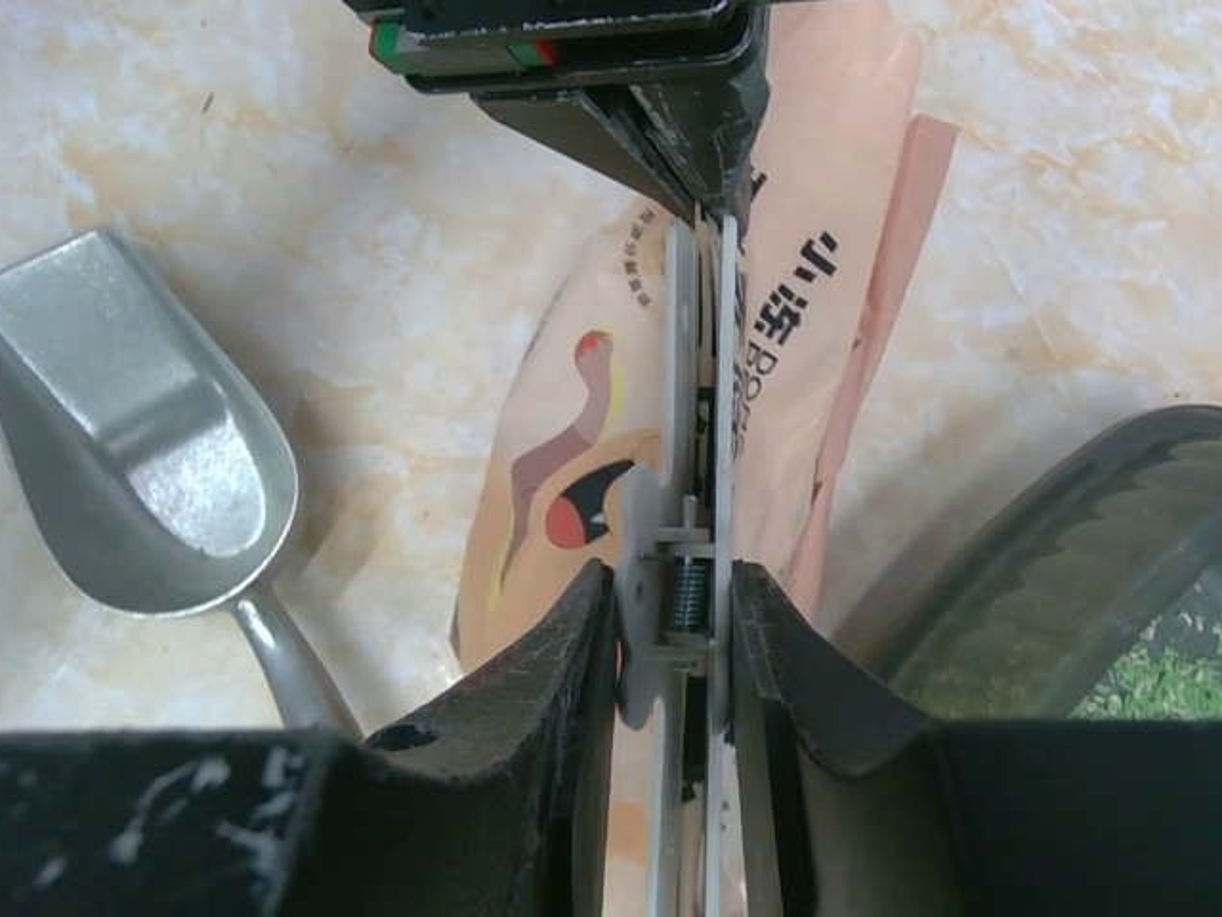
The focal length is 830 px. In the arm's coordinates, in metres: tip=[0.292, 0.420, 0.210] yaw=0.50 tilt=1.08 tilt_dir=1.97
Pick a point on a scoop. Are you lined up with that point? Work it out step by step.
Scoop: at (149, 457)
Spot straight below the gripper: (683, 577)
Error right in the image ≈ -0.169 m
Error up in the image ≈ 0.053 m
Image right, in the arm's axes = (cos(yaw), sin(yaw)) = (cos(0.50), sin(0.50)) = (0.878, 0.479)
Image up, in the arm's axes = (-sin(yaw), cos(yaw)) = (-0.479, 0.878)
Move = error right × image right + error up × image up = -0.169 × (0.878, 0.479) + 0.053 × (-0.479, 0.878) = (-0.174, -0.034) m
New position = tip + move = (0.292, 0.420) + (-0.174, -0.034) = (0.118, 0.386) m
Length of the move = √((-0.174)² + (-0.034)²) = 0.177 m
Lined up (within 0.02 m)? 0.177 ≥ 0.02, so no
